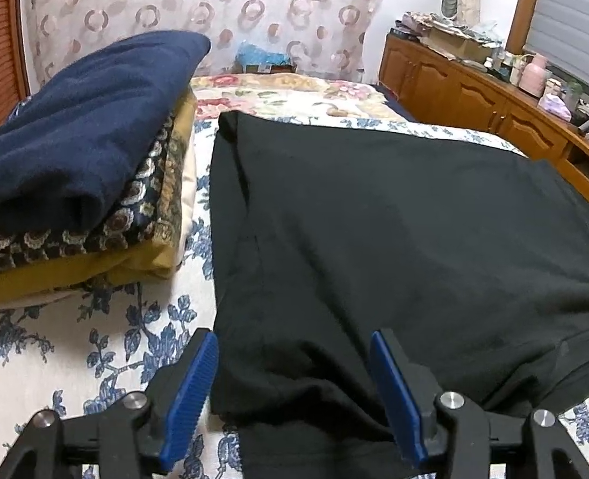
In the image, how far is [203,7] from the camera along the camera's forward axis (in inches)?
60.68

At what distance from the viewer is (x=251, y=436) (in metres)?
0.126

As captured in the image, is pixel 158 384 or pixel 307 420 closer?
pixel 158 384

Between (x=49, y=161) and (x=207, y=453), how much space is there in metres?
0.143

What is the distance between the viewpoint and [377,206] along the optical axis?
0.253 m

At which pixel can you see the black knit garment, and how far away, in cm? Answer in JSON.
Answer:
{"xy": [407, 243], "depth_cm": 22.3}

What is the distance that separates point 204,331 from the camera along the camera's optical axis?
107 mm

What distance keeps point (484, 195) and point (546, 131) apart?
1.207 metres

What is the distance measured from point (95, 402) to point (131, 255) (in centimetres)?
7.7

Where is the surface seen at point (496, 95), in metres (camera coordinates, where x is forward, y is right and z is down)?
(1.262, 0.964, -0.698)

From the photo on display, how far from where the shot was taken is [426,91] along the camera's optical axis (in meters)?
1.738

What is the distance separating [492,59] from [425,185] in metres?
1.812

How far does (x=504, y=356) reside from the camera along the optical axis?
0.486 feet

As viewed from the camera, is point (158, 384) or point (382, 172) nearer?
point (158, 384)

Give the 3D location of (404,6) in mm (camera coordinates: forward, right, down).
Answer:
(1811, 771, -1650)

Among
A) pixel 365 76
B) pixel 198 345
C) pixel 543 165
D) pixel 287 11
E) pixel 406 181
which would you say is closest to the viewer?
pixel 198 345

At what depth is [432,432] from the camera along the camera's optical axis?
0.208 feet

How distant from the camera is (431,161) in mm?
330

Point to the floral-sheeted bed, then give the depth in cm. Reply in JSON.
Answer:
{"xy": [95, 362], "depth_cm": 14.0}
